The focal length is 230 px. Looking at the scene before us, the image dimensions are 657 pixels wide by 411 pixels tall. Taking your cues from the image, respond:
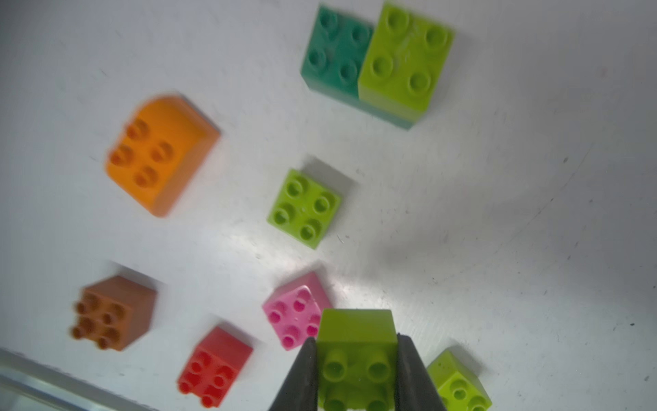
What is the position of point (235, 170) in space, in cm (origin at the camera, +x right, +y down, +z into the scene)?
(-6.3, -2.3, 14.1)

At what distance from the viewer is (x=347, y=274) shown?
14.8 cm

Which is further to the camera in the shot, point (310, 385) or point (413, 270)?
point (413, 270)

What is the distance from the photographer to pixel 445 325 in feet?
0.492

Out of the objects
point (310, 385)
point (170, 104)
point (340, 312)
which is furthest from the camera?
point (170, 104)

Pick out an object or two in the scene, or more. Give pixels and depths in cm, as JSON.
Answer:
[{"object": "pink square brick", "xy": [295, 312], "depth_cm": 13.4}]

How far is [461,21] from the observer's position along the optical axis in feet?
0.406

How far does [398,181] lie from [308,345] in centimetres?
9.4

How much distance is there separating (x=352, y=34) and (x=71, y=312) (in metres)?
0.245

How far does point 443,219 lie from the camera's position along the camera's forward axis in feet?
0.459

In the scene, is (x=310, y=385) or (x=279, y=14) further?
(x=279, y=14)

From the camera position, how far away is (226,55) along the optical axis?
13.1cm

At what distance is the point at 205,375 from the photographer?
14.3 cm

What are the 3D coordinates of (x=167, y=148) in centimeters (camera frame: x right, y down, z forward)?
(-9.2, -3.2, 12.4)

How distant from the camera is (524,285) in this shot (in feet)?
0.471

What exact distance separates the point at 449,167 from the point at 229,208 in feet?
0.447

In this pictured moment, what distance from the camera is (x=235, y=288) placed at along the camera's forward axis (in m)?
0.153

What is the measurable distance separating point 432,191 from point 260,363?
158mm
